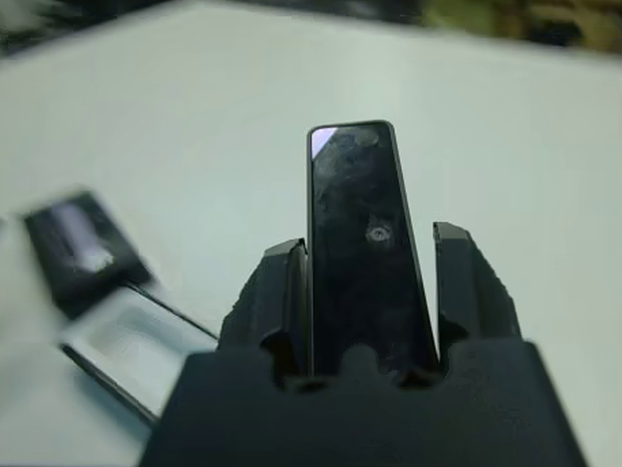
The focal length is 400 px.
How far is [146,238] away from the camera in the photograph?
323 mm

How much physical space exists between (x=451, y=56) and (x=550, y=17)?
2.22 metres

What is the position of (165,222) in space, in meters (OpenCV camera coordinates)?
(-0.112, -0.008, 0.336)

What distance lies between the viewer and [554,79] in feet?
1.43

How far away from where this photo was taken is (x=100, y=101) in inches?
21.25

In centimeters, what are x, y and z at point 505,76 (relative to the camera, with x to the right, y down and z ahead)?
(22.6, -18.3, 45.4)

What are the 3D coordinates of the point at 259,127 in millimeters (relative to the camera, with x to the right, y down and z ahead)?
(-52, -109, 437)

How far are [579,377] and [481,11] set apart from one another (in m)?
2.44

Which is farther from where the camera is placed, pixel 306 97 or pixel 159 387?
pixel 306 97

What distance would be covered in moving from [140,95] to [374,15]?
286.9cm

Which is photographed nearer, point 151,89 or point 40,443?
point 40,443

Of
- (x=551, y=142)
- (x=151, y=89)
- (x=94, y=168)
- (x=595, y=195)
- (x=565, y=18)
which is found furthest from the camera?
(x=565, y=18)

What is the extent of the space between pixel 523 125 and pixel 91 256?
1.220 ft

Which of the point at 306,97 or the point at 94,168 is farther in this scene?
the point at 306,97

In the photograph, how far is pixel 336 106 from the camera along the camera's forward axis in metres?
0.45

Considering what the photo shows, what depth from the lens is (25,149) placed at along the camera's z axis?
466mm

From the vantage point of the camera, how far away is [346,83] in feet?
1.62

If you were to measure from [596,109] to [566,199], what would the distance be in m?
0.16

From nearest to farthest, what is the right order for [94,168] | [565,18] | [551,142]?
[551,142] → [94,168] → [565,18]

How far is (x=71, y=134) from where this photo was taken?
0.48 m

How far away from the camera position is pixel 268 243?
29.9 centimetres

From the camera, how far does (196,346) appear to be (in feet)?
0.70

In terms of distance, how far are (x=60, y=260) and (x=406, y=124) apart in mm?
308
